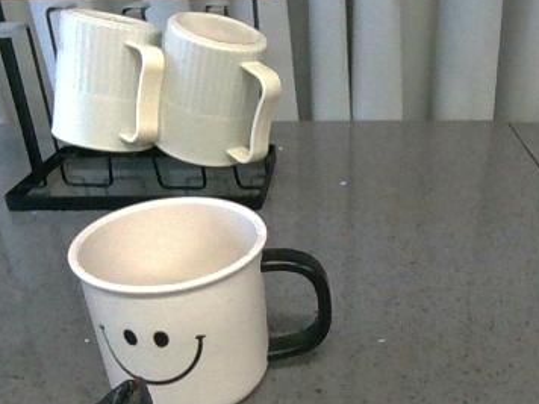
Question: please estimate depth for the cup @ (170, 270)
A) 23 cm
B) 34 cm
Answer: B

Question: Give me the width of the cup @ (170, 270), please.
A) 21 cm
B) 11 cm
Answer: B

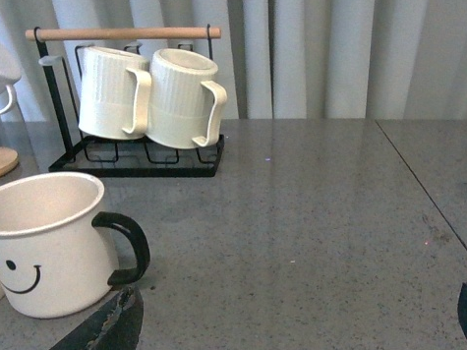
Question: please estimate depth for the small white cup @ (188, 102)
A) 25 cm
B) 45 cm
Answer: B

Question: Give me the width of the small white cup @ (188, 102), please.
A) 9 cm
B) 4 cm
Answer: A

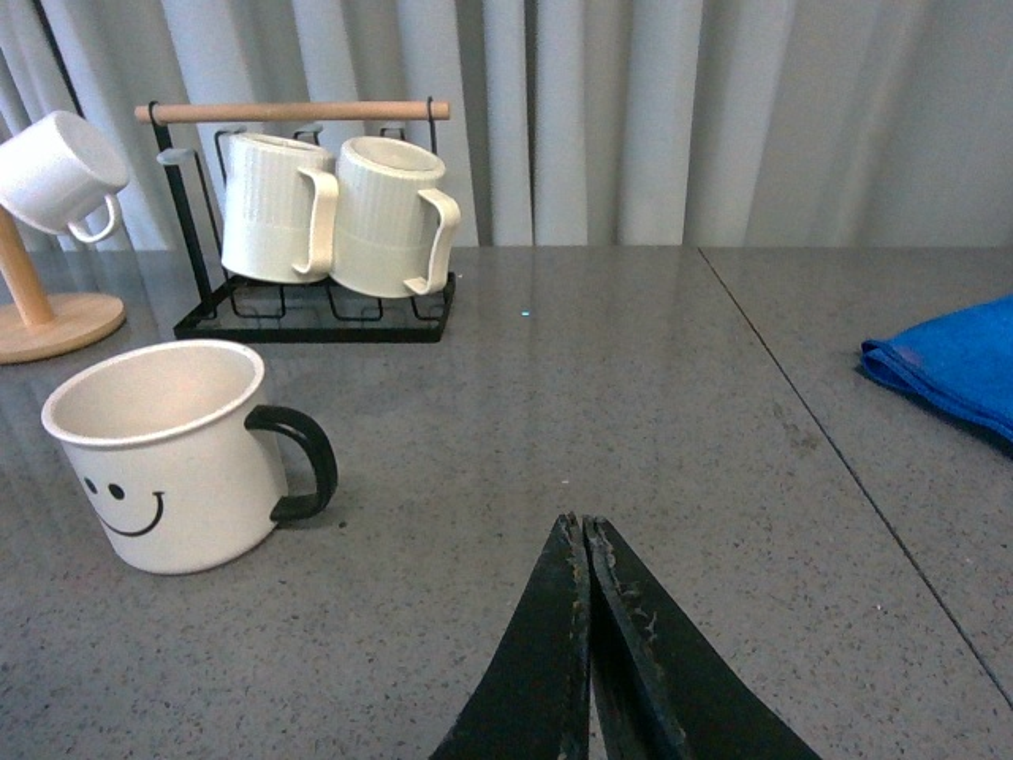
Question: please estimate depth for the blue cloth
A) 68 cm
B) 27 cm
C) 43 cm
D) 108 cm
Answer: C

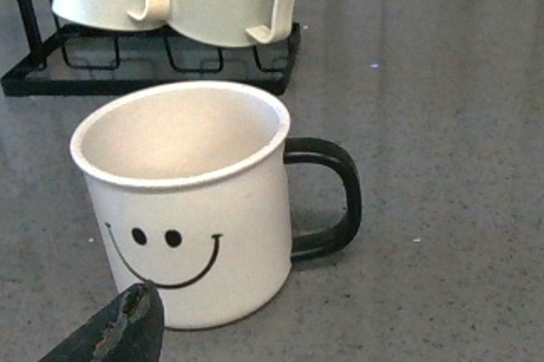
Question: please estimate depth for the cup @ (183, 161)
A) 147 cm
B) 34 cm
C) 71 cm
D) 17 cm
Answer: B

